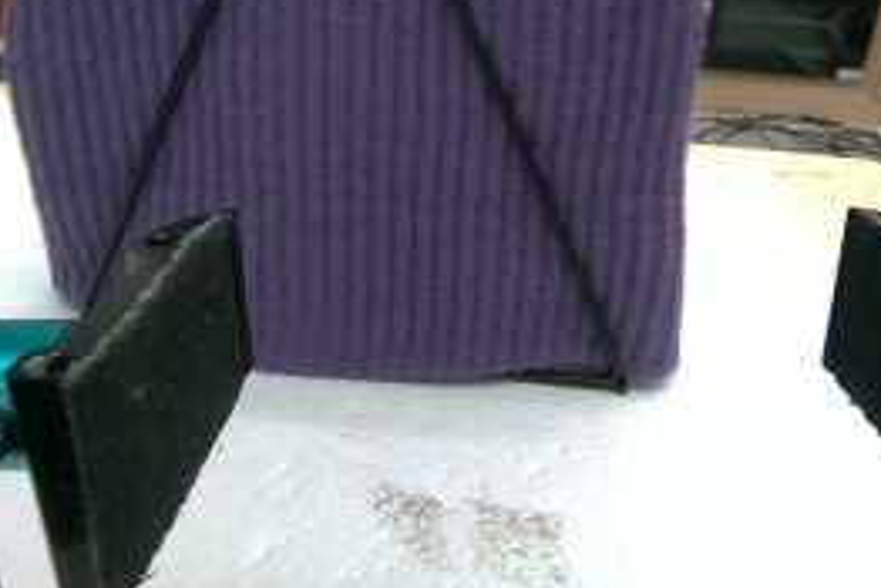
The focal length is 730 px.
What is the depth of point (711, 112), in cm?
262.7
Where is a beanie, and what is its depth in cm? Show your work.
Location: (361, 85)
Edge pixels: (7, 77), (692, 107)
Apparent size = √((692 − 7)² + (107 − 77)²) = 686 px
True size ≈ 20.4 cm
Distance = focal length × true size / apparent size = 730 × 20.4 / 686 = 21.7 cm
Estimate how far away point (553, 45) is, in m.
0.196
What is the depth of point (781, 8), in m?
2.499
